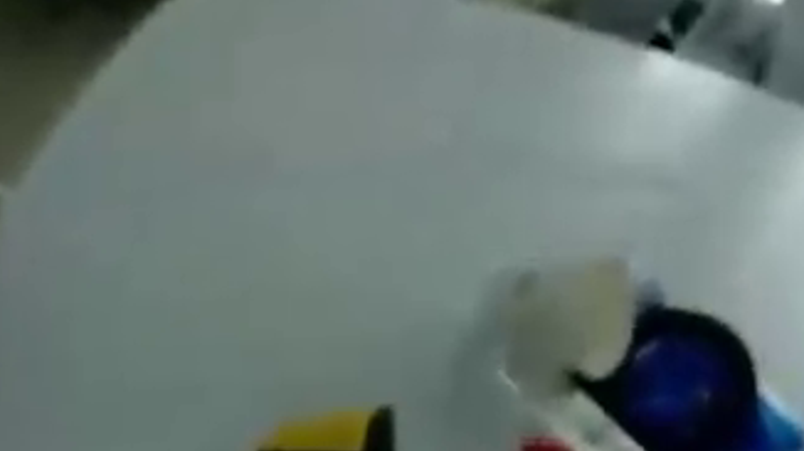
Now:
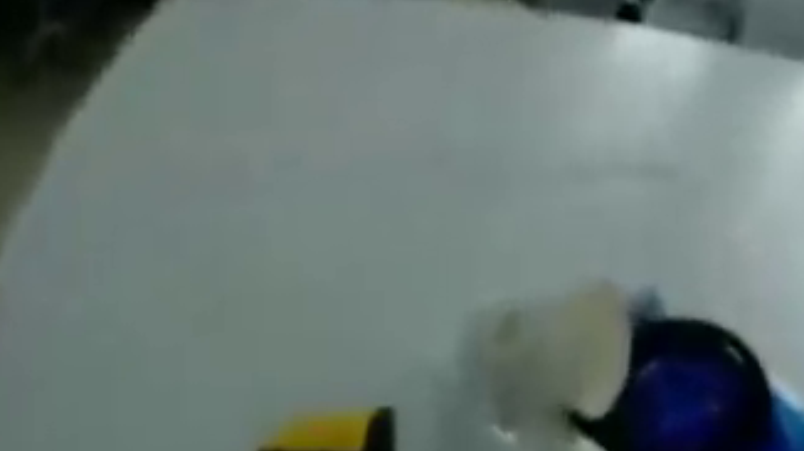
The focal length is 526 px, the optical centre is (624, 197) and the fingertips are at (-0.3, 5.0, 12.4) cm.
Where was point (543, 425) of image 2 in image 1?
[547, 379]
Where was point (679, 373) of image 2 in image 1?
[676, 352]
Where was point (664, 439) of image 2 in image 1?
[655, 415]
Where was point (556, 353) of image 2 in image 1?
[566, 316]
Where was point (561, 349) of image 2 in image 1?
[571, 313]
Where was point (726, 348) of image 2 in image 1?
[722, 339]
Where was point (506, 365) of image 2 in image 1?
[519, 319]
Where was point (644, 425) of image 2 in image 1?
[639, 398]
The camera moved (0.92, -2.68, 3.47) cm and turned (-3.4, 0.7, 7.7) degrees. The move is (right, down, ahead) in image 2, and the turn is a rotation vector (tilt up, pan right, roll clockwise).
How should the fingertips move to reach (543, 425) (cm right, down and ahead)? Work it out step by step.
In image 1: (547, 379)
Lens distortion: too large to triangulate
Depth by eye ≈ 26.3 cm
Right of the camera ≈ -4.4 cm
Down from the camera ≈ 12.3 cm
From the fingertips = (right, down, depth) − fingertips = (-4.4, 12.3, 26.3) − (-0.3, 5.0, 12.4) = (-4.1, 7.3, 13.9) cm
Between the fingers? no
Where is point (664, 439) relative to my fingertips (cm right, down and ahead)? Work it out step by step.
In image 1: (655, 415)
Lens distortion: too large to triangulate
Depth by eye ≈ 28.8 cm
Right of the camera ≈ 2.4 cm
Down from the camera ≈ 14.4 cm
From the fingertips = (right, down, depth) − fingertips = (2.4, 14.4, 28.8) − (-0.3, 5.0, 12.4) = (2.7, 9.4, 16.4) cm
Between the fingers? no
